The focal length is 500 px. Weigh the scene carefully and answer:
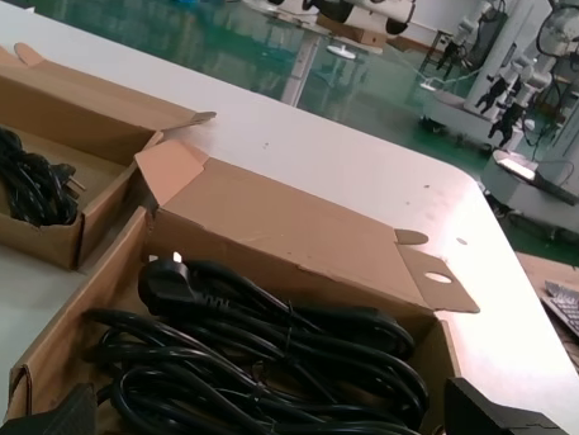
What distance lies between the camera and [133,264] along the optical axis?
37.2 cm

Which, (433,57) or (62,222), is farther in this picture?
(433,57)

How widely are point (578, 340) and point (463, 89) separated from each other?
3063 millimetres

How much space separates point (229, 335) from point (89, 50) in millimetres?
624

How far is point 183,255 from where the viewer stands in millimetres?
394

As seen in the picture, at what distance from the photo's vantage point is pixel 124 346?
0.269 metres

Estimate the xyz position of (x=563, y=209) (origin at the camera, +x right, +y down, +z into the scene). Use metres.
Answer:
(1.146, -0.035, 2.161)

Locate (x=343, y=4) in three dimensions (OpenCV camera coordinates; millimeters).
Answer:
(180, -706, 1619)

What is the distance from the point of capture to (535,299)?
22.44 inches

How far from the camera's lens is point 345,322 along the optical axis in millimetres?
353

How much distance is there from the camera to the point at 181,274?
0.329 metres

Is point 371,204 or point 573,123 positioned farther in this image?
point 573,123

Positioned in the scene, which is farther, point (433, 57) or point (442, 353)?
point (433, 57)

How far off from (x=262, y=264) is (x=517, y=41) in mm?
2883

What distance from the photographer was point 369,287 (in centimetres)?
39.7

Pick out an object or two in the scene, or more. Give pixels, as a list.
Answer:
- cables (264, 368)

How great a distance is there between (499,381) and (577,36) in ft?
6.533

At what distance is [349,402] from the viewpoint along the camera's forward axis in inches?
12.80
